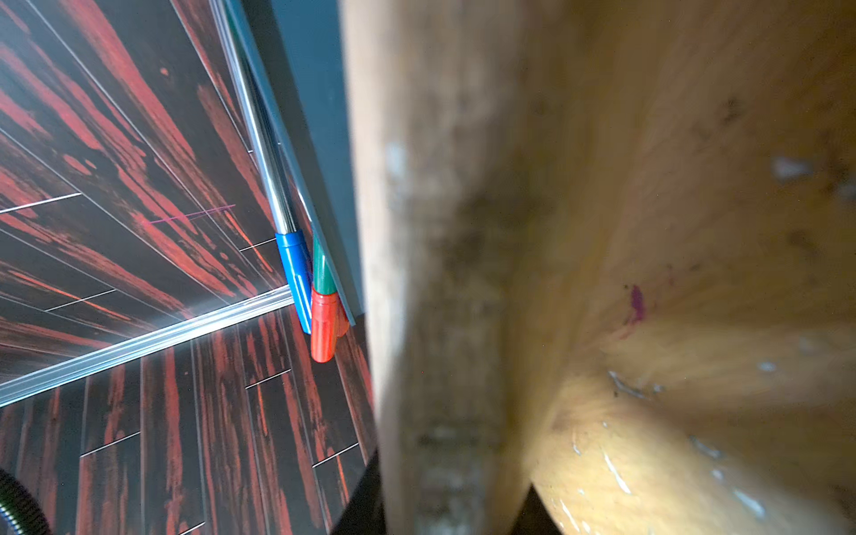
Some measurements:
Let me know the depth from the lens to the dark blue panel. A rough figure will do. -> 12 centimeters
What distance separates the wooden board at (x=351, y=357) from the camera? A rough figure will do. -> 85 centimeters
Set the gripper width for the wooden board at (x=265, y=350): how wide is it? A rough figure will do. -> 12 centimeters
